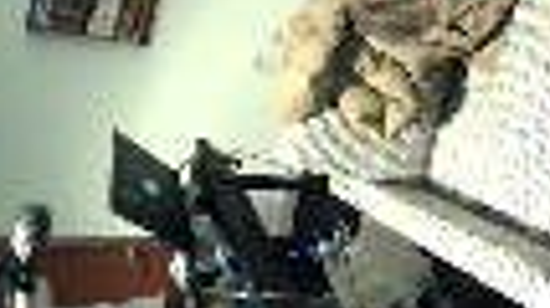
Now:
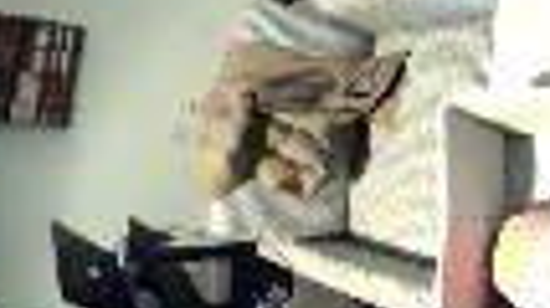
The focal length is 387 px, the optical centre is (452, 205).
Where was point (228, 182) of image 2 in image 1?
[308, 107]
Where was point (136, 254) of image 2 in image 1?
[200, 176]
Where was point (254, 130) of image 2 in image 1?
[342, 54]
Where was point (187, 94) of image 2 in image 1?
[275, 14]
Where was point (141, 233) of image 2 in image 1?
[209, 156]
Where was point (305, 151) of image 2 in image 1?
[395, 83]
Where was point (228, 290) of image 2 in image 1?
[291, 223]
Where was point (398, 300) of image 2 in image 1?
[469, 257]
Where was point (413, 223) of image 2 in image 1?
[500, 178]
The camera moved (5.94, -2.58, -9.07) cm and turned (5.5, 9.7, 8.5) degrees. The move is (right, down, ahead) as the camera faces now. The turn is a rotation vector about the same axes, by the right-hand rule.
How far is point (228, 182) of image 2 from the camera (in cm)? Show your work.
In image 1: (308, 107)
Lens distortion: too large to triangulate
Estimated depth ≈ 81.2 cm
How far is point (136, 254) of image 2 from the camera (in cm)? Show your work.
In image 1: (200, 176)
Lens distortion: too large to triangulate
Estimated depth ≈ 105.6 cm
